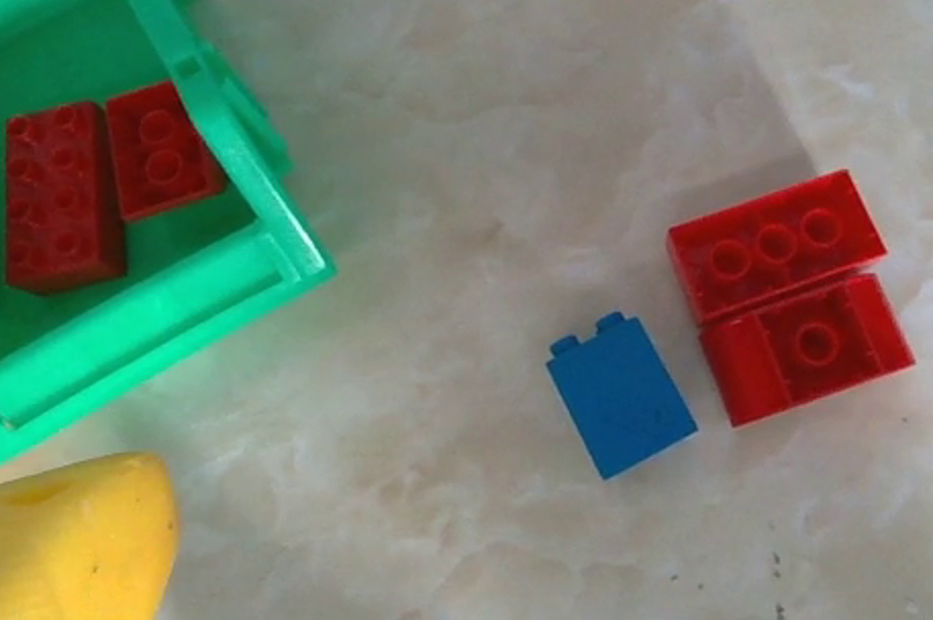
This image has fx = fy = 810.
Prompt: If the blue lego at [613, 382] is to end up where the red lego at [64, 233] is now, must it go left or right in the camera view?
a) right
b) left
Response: b

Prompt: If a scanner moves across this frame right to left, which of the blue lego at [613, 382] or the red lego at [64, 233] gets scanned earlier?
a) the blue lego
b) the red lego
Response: a

